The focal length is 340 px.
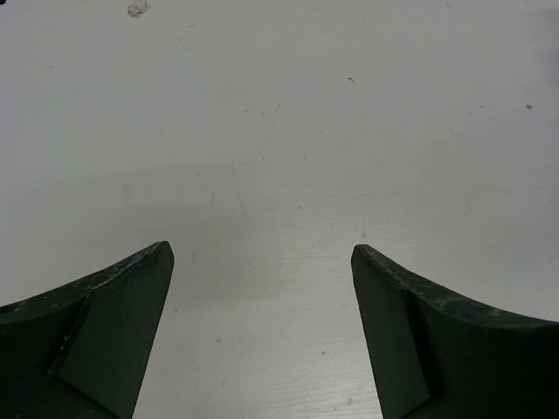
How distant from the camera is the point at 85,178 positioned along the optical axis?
0.344 metres

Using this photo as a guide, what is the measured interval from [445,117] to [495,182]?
88mm

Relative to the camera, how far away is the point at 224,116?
0.369m

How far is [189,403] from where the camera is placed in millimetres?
291

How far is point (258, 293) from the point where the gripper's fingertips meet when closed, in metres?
0.180

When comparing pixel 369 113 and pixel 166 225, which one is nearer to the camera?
pixel 166 225

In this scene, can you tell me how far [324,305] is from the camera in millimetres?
318

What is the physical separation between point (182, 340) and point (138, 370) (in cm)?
20.1

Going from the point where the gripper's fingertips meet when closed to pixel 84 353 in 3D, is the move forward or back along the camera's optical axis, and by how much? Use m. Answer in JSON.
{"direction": "back", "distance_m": 0.065}

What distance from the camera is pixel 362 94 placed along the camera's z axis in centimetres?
38.3

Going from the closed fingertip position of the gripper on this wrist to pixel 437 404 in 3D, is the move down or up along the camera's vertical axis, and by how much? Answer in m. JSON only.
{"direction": "down", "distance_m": 0.026}

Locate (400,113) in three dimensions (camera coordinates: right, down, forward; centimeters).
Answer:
(14.1, -11.0, 37.8)

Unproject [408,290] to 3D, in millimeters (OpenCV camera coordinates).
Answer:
(36, 21, 91)

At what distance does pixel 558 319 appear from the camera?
0.323m

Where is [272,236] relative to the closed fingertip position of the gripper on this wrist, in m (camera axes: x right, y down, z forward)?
(0.005, 0.006, 0.185)

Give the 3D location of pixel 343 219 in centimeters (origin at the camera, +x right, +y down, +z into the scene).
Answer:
(7.0, 0.7, 34.2)

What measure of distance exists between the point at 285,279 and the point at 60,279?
209mm

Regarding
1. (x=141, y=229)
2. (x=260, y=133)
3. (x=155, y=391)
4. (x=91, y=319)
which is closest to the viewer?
(x=91, y=319)

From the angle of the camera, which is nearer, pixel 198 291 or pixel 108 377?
pixel 108 377

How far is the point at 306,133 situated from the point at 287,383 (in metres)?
0.246

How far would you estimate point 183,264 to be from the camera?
32.4 cm

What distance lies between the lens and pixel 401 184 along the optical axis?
0.355 meters

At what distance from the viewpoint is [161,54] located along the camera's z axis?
388 millimetres

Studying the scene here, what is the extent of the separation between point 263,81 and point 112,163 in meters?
0.185

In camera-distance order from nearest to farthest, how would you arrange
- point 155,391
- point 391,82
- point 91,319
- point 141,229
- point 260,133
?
1. point 91,319
2. point 155,391
3. point 141,229
4. point 260,133
5. point 391,82

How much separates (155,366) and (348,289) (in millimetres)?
187

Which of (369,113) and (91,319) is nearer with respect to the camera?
(91,319)
